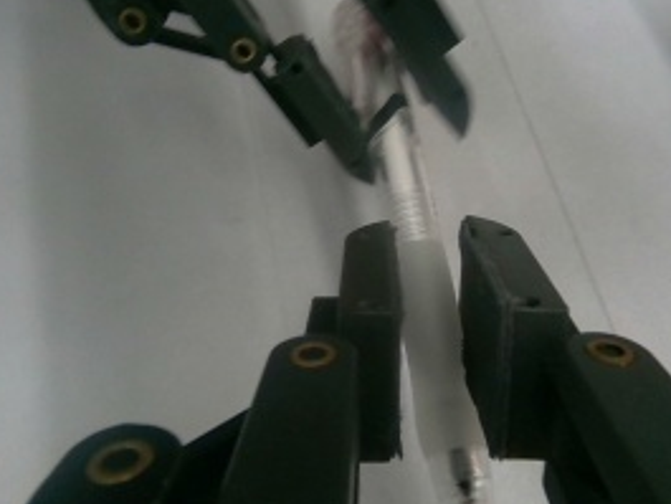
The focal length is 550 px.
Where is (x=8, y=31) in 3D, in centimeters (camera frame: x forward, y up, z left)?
(21.1, 8.2, 12.1)

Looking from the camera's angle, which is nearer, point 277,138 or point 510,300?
point 510,300

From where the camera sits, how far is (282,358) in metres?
0.069

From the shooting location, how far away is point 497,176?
175 millimetres

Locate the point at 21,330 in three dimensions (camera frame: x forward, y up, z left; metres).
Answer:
(0.170, -0.023, 0.092)

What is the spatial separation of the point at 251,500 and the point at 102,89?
184mm

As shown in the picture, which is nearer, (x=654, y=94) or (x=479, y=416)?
(x=479, y=416)

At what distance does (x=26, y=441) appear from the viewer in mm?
159

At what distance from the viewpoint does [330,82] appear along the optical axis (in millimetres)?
124

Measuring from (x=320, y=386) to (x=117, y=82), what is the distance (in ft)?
0.563

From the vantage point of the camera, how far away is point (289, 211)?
17.7 cm

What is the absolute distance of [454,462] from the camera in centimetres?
8.9

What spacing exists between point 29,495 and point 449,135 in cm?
16.0

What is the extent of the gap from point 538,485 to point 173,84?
6.75 inches

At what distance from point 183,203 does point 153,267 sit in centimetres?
2.2

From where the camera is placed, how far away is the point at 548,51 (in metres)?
0.190

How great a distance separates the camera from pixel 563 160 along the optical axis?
0.175 metres

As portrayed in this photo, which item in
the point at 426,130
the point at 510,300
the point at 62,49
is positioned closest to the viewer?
the point at 510,300

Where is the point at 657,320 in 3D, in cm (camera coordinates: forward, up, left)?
(15.4, -2.0, -9.4)

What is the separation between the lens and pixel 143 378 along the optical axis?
6.38 inches

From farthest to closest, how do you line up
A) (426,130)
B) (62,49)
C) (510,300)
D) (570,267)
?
(62,49) → (426,130) → (570,267) → (510,300)

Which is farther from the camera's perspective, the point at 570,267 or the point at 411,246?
the point at 570,267

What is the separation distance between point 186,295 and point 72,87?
0.091 meters
